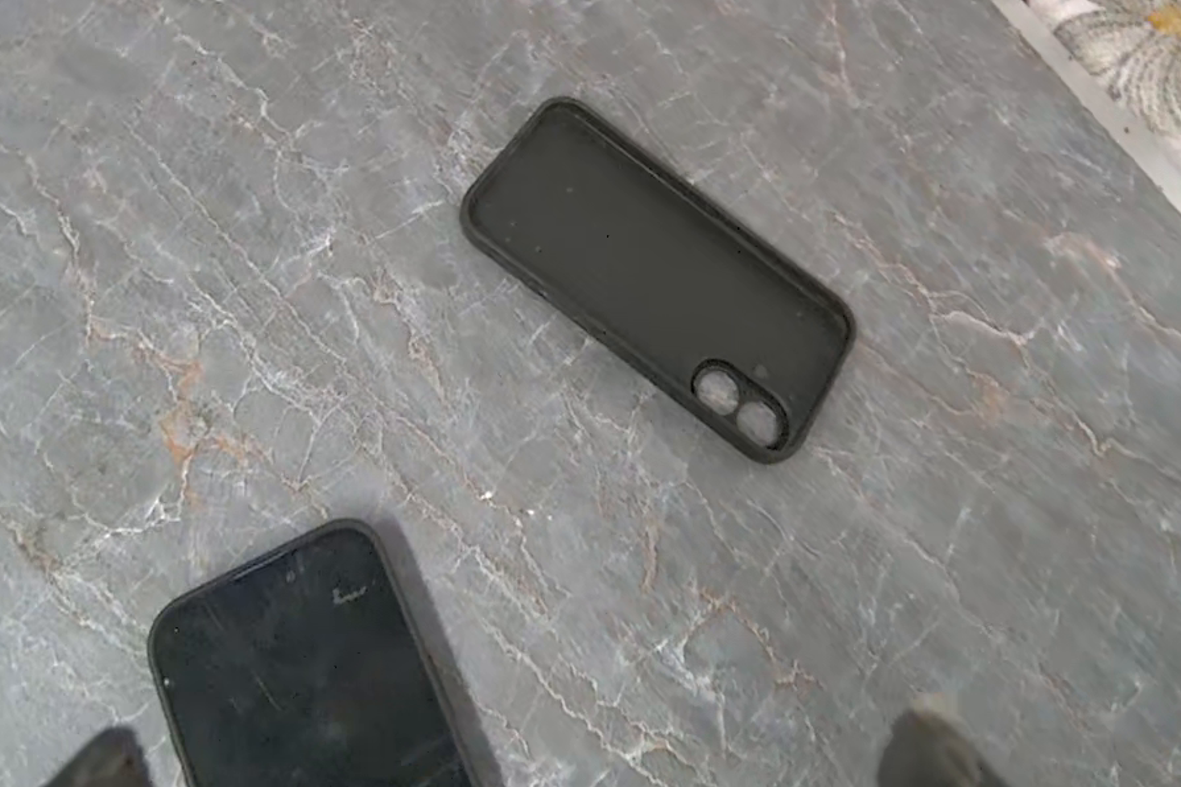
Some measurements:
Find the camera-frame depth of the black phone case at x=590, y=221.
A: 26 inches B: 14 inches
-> B: 14 inches
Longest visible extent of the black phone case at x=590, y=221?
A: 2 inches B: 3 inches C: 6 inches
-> C: 6 inches
